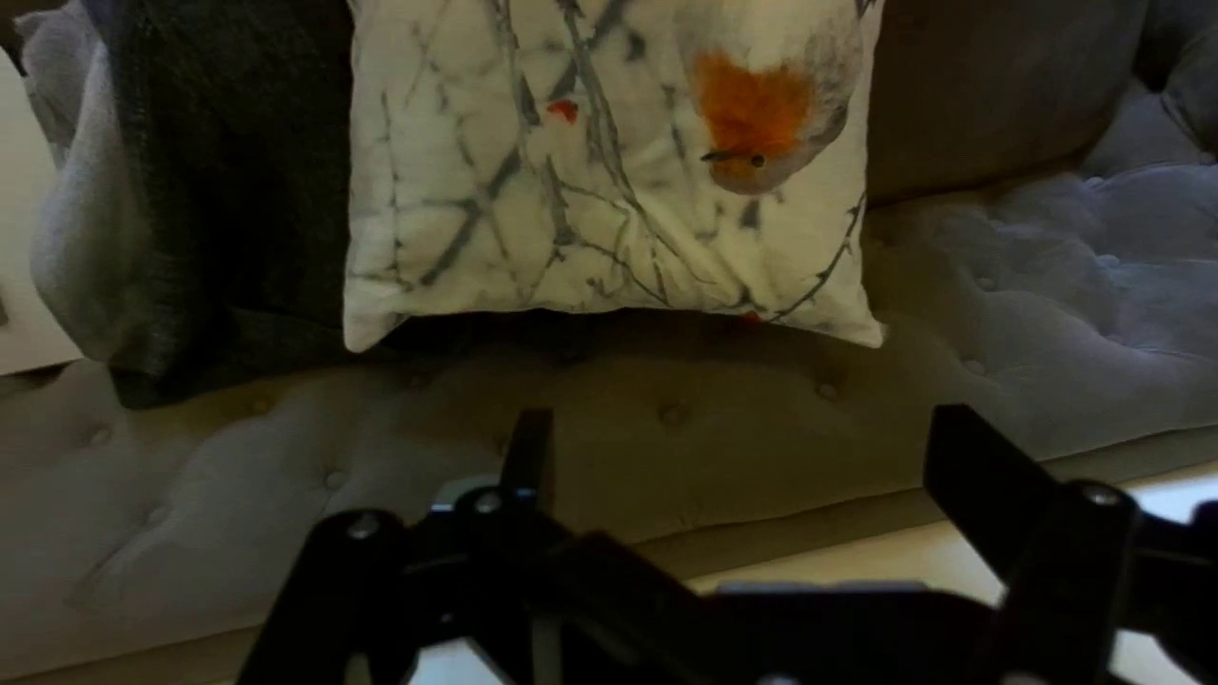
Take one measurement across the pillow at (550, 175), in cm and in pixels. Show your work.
Actual span ≈ 39.2 cm
Endpoints: (352, 176), (864, 174)
Apparent span = √((864 - 352)² + (176 - 174)²) = 512 px
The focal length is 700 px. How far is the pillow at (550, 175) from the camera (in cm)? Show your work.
Distance from the camera = focal length × actual span / apparent span = 700 × 39.2 / 512 = 53.6 cm
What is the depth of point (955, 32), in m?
0.748
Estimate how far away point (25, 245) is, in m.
0.672
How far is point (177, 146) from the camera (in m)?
0.543
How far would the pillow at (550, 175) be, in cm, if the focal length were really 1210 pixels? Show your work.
Distance from the camera = focal length × actual span / apparent span = 1210 × 39.2 / 512 = 92.6 cm
